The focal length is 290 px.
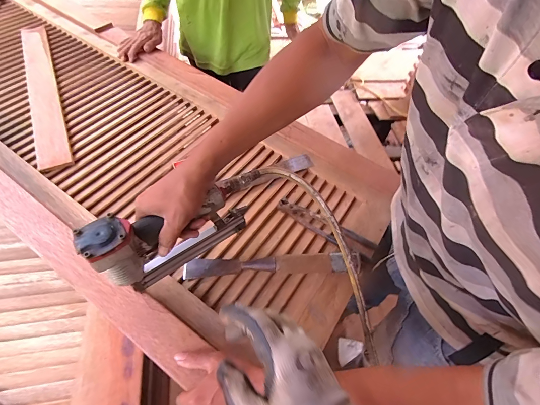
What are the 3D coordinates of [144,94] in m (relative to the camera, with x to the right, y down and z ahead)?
(-0.354, -0.303, 0.812)

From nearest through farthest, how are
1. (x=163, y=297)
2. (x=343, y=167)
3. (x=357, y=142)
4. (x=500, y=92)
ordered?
(x=500, y=92)
(x=163, y=297)
(x=343, y=167)
(x=357, y=142)

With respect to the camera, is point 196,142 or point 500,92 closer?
point 500,92

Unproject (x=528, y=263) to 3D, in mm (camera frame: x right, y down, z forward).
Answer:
(174, 41, 194)

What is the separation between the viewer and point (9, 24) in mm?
947

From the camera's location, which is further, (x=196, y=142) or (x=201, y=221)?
(x=196, y=142)

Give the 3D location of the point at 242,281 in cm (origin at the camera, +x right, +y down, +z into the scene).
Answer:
(-5.1, 14.5, 53.1)

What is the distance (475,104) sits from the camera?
0.662ft

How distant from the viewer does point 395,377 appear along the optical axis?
28.3cm

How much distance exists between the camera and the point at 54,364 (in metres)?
0.491

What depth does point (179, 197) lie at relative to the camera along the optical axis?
14.49 inches

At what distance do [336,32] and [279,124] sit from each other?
0.126 m

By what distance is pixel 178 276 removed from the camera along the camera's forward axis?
0.528 meters

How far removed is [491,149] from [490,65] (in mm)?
53

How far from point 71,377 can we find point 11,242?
32.1 centimetres

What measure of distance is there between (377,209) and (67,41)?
110.2cm

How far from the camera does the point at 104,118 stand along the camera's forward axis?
29.09 inches

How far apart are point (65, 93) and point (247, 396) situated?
914 millimetres

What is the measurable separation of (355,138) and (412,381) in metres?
1.983

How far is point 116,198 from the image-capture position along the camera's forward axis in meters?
0.615

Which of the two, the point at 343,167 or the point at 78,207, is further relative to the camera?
the point at 343,167

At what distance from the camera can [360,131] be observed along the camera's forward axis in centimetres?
209.0

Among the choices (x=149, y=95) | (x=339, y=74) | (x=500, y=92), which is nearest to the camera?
(x=500, y=92)
